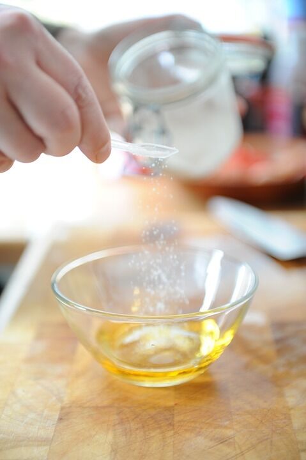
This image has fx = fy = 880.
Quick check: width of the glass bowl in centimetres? Approximately 10.9 centimetres.
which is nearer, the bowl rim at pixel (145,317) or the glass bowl The closer one is the bowl rim.
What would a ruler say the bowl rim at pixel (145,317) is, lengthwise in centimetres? Looks like 10.9 centimetres.
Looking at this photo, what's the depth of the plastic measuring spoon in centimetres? I'd estimate 47.4 centimetres.
